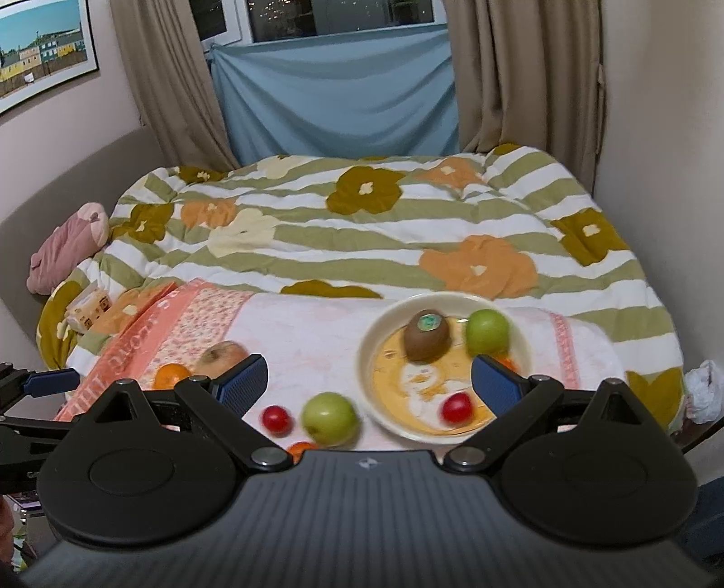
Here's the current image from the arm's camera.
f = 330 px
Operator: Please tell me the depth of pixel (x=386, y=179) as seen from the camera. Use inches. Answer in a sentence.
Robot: Along the camera's viewing axis, pixel (x=386, y=179) is 40.7 in out.
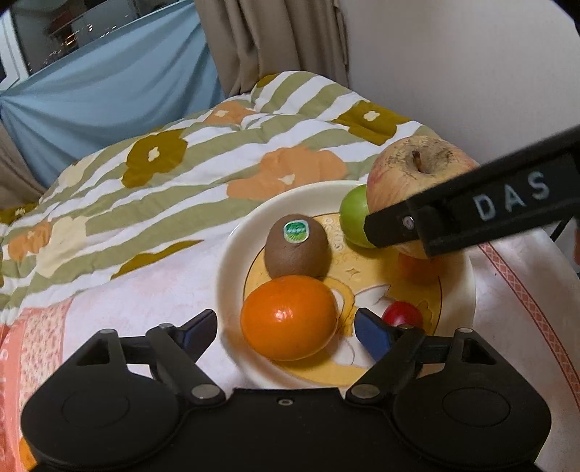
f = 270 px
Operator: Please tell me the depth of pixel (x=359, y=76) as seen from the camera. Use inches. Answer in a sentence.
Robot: Along the camera's viewing axis, pixel (x=359, y=76) is 42.6 in out.
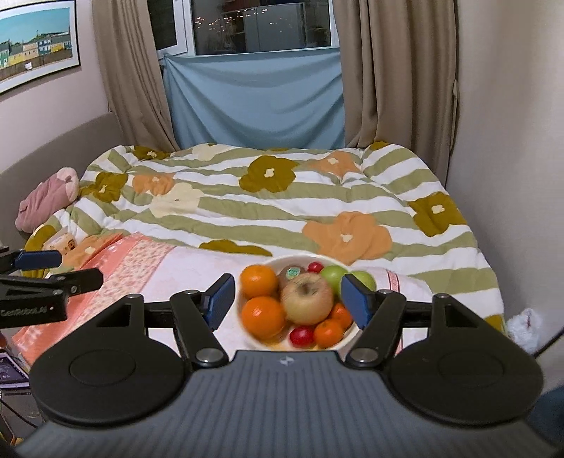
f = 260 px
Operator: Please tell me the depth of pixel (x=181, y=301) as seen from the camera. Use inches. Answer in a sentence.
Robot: Along the camera's viewing axis, pixel (x=181, y=301) is 3.5 in out.
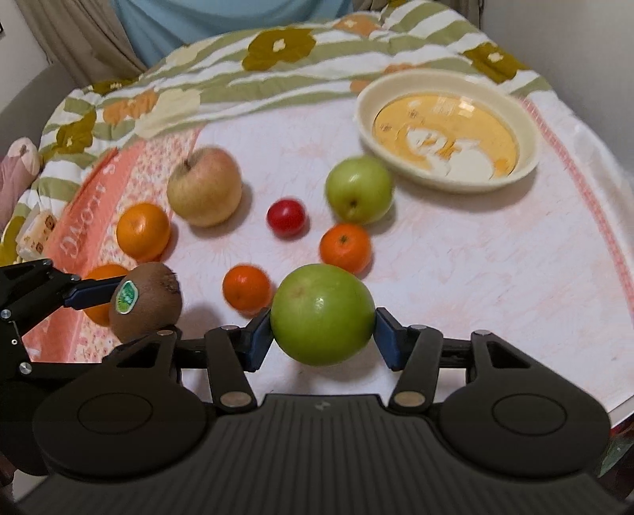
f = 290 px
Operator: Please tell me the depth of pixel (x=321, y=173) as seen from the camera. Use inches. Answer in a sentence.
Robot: Along the camera's viewing axis, pixel (x=321, y=173) is 11.2 in out.
